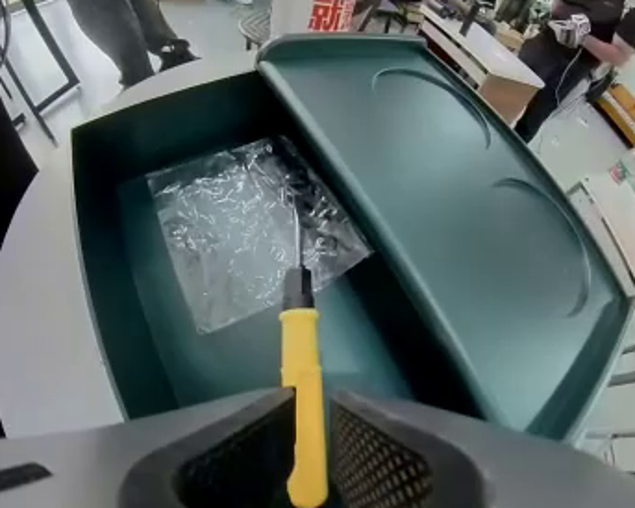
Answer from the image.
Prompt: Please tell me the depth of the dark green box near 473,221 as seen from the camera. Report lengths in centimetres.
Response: 12.4 cm

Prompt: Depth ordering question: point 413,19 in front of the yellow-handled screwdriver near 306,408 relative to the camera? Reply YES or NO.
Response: NO

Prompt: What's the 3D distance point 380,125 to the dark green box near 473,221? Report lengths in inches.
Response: 2.7 in

